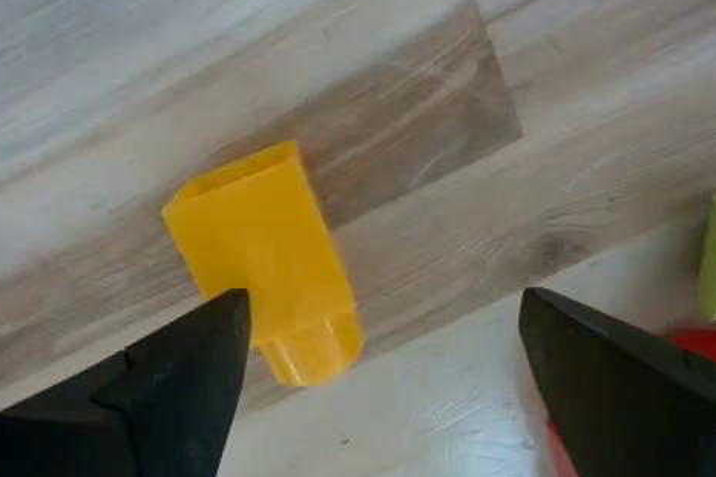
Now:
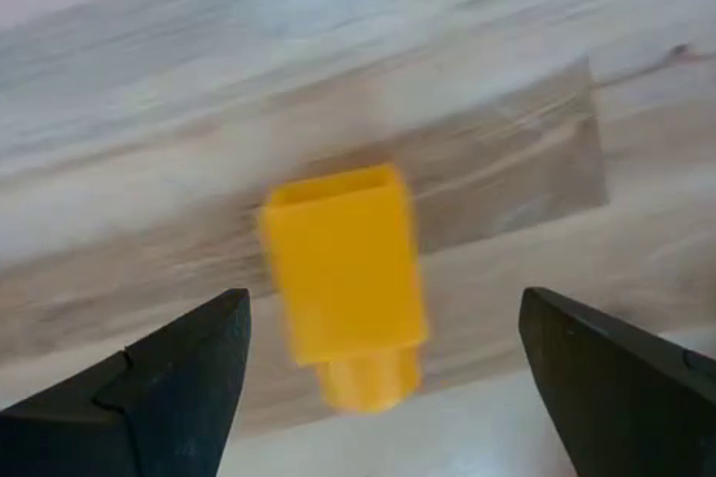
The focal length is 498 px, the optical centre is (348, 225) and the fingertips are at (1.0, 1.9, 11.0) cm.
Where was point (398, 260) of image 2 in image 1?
[313, 233]
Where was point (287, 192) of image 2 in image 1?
[195, 185]
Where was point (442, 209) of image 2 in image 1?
[358, 172]
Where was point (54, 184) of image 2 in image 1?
out of view
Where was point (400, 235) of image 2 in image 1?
[310, 208]
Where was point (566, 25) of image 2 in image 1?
out of view
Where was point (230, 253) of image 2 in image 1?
[160, 255]
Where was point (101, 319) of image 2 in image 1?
[47, 343]
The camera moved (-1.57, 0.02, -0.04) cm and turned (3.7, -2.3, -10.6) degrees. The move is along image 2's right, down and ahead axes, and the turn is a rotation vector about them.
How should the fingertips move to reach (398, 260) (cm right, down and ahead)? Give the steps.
Match in image 1: (313, 233)
Lens distortion: small
Corrected for the turn = (313, 233) rotated by (-3.7, 2.3, 10.6) degrees = (329, 260)
Shift in x = 329 - 398 = -69 px
Pixels from centre = 329 - 348 = -19 px
Depth = (focal length * move right - pixels from centre * move ahead) / shift = (498 * (-1.57) - (-19) * (-0.04)) / (-69) = (-781.86 - 0.76) / (-69) = -782.62 / (-69) = 11.3 cm
Right of the camera = (x - centre x) * depth / focal length = (398 - 348) * 11.3 / 498 = 1.1 cm
Down from the camera = (y - centre y) * depth / focal length = (260 - 225) * 11.3 / 498 = 0.8 cm
Offset = (right, down, depth) - fingertips = (1.1, 0.8, 11.3) - (1.0, 1.9, 11.0) = (0.1, -1.1, 0.3) cm
Would closing now pinch that exact spot? maybe
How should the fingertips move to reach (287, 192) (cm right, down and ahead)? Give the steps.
Match in image 1: (195, 185)
Lens distortion: small
Corrected for the turn = (195, 185) rotated by (-3.7, 2.3, 10.6) degrees = (224, 192)
Shift in x = 224 - 287 = -63 px
Pixels from centre = 224 - 348 = -124 px
Depth = (focal length * move right - pixels from centre * move ahead) / shift = (498 * (-1.57) - (-124) * (-0.04)) / (-63) = (-781.86 - 4.96) / (-63) = -786.82 / (-63) = 12.5 cm
Right of the camera = (x - centre x) * depth / focal length = (287 - 348) * 12.5 / 498 = -1.5 cm
Down from the camera = (y - centre y) * depth / focal length = (192 - 225) * 12.5 / 498 = -0.8 cm
Offset = (right, down, depth) - fingertips = (-1.5, -0.8, 12.5) - (1.0, 1.9, 11.0) = (-2.5, -2.7, 1.5) cm
Would closing now pinch that exact spot? no
